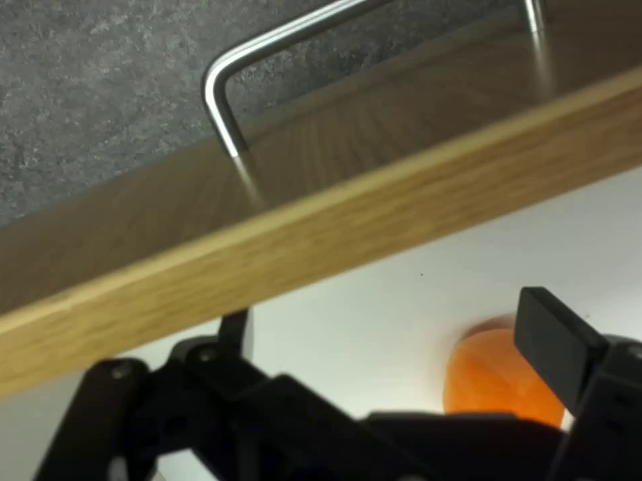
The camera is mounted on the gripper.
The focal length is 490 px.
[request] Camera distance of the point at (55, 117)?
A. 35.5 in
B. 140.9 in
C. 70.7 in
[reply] A.
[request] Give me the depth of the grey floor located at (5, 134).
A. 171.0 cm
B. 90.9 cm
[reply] B.
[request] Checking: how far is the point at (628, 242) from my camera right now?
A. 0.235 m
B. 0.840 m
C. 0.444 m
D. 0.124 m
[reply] A.
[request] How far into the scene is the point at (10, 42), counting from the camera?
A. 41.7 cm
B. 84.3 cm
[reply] B.
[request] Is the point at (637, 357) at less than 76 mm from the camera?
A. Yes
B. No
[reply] B.
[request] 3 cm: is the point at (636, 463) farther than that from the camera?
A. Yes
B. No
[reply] A.
